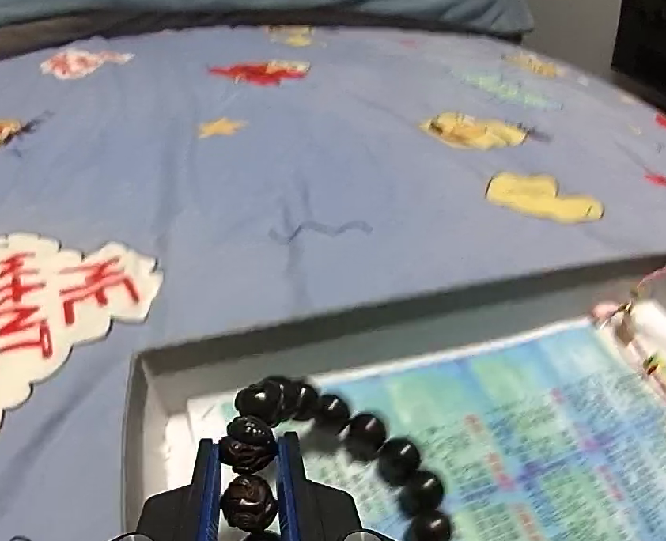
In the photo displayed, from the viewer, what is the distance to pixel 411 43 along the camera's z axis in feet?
2.79

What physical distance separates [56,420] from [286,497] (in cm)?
12.1

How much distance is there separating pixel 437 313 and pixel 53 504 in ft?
0.53

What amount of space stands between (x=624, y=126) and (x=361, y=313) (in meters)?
0.65

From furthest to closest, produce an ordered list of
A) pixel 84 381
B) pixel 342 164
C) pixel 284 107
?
1. pixel 284 107
2. pixel 342 164
3. pixel 84 381

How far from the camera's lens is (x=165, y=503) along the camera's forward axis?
8.1 cm

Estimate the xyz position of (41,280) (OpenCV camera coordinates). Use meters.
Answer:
(-0.151, 0.002, 0.222)

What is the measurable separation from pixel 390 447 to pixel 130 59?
0.69 meters

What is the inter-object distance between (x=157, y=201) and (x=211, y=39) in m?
0.59

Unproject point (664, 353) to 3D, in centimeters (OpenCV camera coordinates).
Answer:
(18.4, 3.7, 22.0)

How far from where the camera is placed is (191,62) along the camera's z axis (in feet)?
2.04

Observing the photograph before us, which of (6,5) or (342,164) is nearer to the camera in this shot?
(342,164)

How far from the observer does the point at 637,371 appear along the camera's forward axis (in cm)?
20.9

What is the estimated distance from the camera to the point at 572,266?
21.6 cm

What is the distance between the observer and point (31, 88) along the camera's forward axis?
516mm

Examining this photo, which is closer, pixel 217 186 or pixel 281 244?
pixel 281 244

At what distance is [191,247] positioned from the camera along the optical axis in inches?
10.15

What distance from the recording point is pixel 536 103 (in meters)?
0.60

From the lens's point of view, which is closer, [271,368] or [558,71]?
[271,368]

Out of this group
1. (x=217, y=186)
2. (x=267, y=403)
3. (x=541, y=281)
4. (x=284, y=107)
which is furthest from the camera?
(x=284, y=107)

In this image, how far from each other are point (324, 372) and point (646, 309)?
0.659ft

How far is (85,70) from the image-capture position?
22.81 inches

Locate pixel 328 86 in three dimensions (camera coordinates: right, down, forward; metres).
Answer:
(0.001, -0.215, 0.542)
